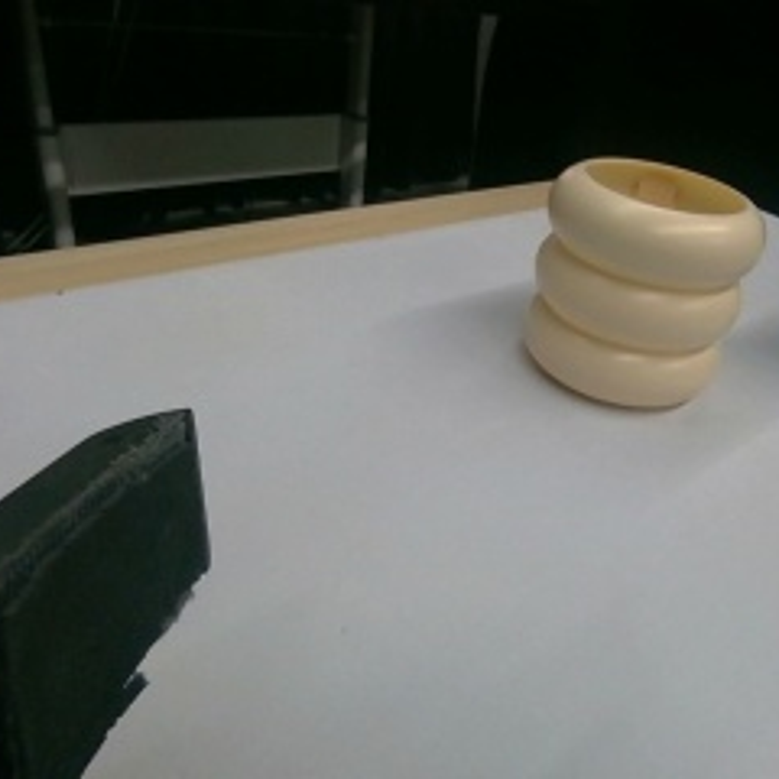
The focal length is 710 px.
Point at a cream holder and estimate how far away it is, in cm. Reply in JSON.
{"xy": [647, 251], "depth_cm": 30.1}
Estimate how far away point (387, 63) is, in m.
2.171
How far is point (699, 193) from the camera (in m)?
0.360
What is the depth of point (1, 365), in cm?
30.3
